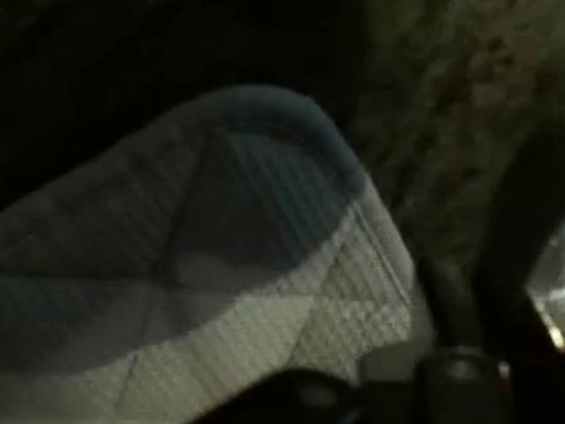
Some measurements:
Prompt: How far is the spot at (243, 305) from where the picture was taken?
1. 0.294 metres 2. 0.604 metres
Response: 1. 0.294 metres

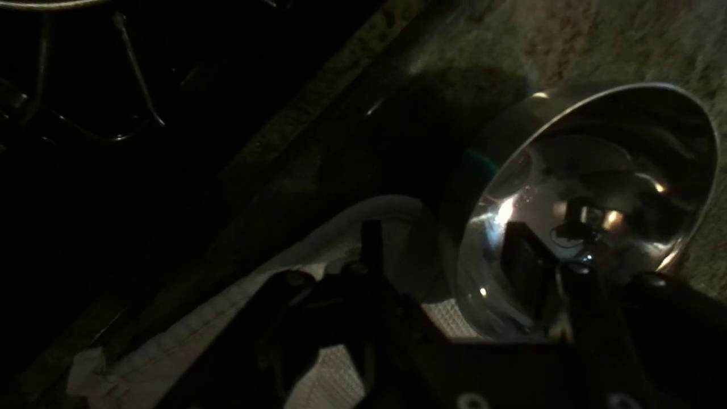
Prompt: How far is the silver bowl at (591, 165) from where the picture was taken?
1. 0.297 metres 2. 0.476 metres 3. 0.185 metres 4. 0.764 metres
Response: 3. 0.185 metres

